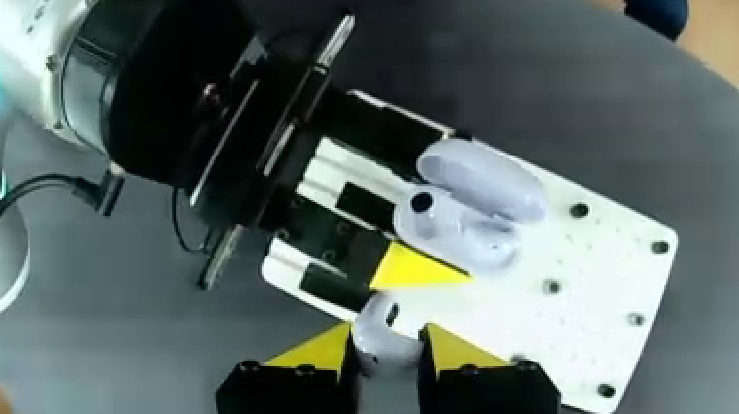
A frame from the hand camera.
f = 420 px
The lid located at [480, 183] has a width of 2.1 cm.
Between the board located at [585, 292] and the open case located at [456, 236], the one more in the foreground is the open case.
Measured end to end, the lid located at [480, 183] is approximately 4.7 cm.
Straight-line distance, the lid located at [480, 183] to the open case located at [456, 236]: 2.1 cm.
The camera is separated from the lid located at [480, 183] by 14.0 cm.
